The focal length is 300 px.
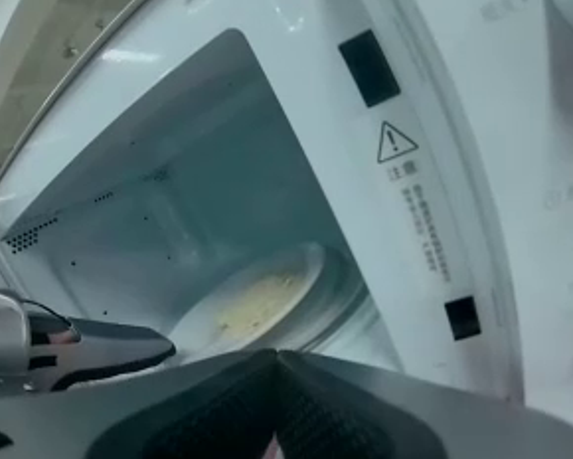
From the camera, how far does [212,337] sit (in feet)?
0.775

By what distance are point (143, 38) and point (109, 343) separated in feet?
0.504

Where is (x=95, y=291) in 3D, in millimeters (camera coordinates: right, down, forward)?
(-205, 71, 288)

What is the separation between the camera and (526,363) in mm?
75

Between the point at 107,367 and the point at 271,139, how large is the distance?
0.965ft

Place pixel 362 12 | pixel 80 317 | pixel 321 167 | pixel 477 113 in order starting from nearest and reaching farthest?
pixel 477 113 → pixel 362 12 → pixel 321 167 → pixel 80 317

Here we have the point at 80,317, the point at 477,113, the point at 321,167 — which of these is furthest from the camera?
the point at 80,317

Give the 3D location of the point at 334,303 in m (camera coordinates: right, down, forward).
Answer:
(0.035, 0.054, 0.214)

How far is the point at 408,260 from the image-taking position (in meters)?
0.105

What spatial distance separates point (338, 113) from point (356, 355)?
0.466 feet

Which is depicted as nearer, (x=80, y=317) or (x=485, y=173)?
(x=485, y=173)

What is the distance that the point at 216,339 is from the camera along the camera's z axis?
0.229m

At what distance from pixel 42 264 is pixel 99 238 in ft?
0.267

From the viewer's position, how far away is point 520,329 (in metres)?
0.071

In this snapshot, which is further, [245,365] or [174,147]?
[174,147]

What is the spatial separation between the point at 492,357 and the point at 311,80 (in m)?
0.136

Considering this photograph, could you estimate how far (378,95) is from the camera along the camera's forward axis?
0.084 m

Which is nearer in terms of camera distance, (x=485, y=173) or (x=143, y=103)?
(x=485, y=173)

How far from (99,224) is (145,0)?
286mm

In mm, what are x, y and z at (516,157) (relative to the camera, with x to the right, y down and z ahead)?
(50, -14, 54)

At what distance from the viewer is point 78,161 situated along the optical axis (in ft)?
0.462

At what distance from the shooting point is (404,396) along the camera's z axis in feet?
0.230

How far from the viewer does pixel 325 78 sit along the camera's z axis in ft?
0.283
